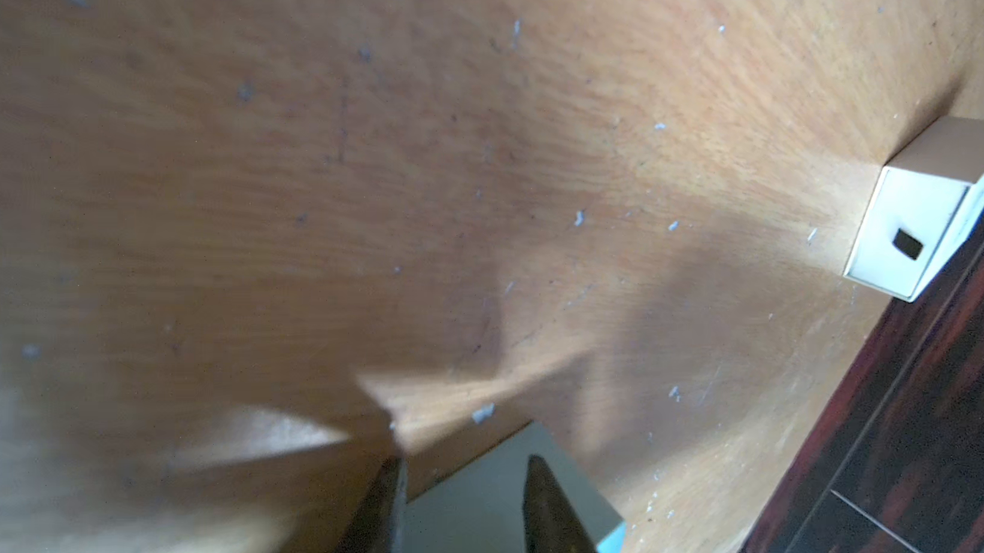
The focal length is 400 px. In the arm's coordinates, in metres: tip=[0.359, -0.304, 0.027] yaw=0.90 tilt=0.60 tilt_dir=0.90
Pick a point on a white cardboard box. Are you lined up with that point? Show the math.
White cardboard box: at (928, 211)
Spot straight below the gripper: (425, 434)
Error right in the picture ≈ 0.319 m
Error up in the picture ≈ -0.003 m
Picture right, in the arm's axes = (cos(yaw), sin(yaw)) = (cos(0.90), sin(0.90)) = (0.622, 0.783)
Picture up, in the arm's axes = (-sin(yaw), cos(yaw)) = (-0.783, 0.622)
Move = error right × picture right + error up × picture up = 0.319 × (0.622, 0.783) + (-0.003) × (-0.783, 0.622) = (0.201, 0.248) m
Target = tip + move = (0.359, -0.304) + (0.201, 0.248) = (0.560, -0.056) m
Distance to move = √(0.201² + 0.248²) = 0.319 m
Lined up (within 0.02 m)? 0.319 ≥ 0.02, so no
